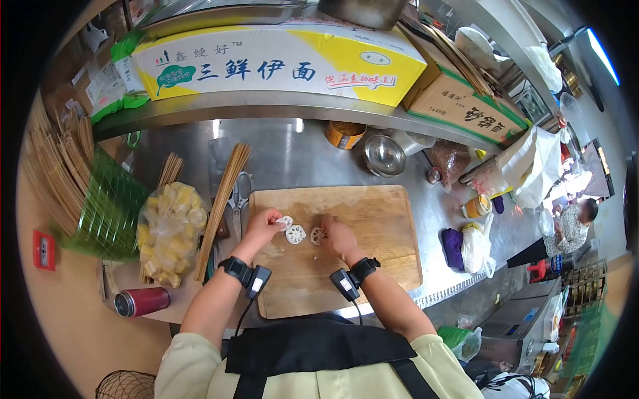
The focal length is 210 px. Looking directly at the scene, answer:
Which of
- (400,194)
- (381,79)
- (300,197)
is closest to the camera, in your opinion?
(381,79)

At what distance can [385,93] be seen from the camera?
0.35 meters

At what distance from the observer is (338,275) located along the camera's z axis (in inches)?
15.26

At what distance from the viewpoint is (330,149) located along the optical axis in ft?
2.18

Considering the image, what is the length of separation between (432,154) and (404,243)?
0.40m

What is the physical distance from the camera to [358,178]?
674 millimetres

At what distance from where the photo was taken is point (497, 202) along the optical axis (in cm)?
87.7

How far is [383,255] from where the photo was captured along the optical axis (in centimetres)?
56.5

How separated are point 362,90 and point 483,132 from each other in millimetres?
395

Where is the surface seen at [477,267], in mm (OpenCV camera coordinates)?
(601, 252, 631)

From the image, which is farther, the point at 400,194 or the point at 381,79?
the point at 400,194

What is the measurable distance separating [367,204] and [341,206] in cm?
7.7

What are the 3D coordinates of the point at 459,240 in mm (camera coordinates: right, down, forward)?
(506, 140, 661)

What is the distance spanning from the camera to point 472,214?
683 millimetres

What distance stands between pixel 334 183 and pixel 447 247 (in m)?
0.47

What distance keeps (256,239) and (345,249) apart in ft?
0.60

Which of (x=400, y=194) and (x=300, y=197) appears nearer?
(x=300, y=197)

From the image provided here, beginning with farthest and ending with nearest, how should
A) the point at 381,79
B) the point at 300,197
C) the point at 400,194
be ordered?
1. the point at 400,194
2. the point at 300,197
3. the point at 381,79

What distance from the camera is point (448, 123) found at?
0.42m

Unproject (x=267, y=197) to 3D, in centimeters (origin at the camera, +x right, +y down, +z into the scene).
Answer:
(-15.9, -1.9, 52.1)

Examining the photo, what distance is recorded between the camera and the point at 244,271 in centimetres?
34.2

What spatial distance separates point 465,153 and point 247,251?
850 mm
